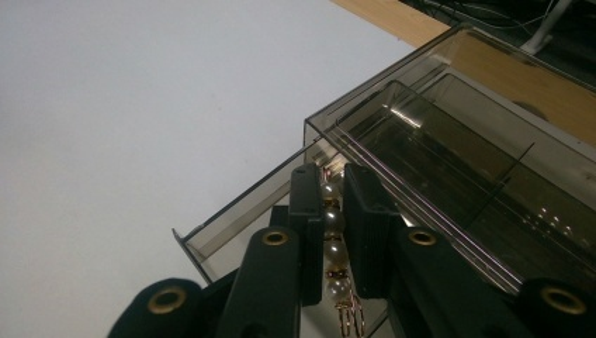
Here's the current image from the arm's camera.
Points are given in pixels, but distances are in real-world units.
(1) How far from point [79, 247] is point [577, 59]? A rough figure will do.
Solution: Close to 1989 mm.
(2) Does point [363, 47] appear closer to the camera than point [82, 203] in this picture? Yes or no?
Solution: No
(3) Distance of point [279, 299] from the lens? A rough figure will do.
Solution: 52 mm, roughly.
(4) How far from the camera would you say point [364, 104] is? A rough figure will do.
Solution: I'd estimate 153 mm.
